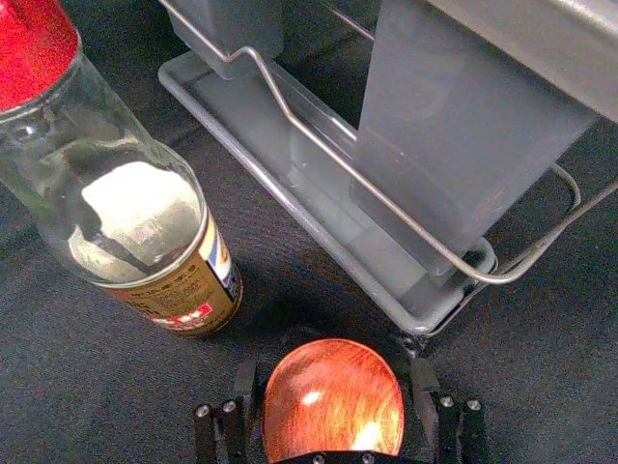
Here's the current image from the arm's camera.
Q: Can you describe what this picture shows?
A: A gripper holds a round, shiny reddish-brown object above a dark cloth. To the left is a clear glass jar with a red lid and some white contents, and to the right is a metal wire rack with grey plastic containers and a tray.
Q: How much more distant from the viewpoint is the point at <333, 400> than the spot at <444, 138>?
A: by 1.9 inches
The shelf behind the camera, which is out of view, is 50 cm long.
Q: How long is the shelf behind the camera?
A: 50 cm
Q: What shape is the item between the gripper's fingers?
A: It is round.
